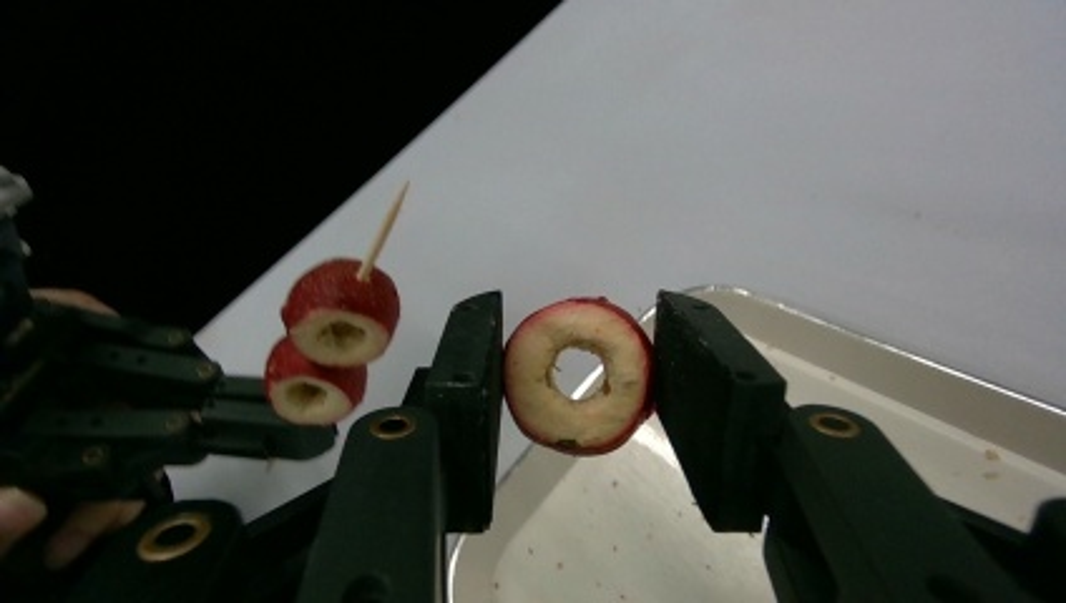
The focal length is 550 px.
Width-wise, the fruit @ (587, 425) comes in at 23 millimeters.
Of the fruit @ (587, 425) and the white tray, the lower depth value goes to the fruit.
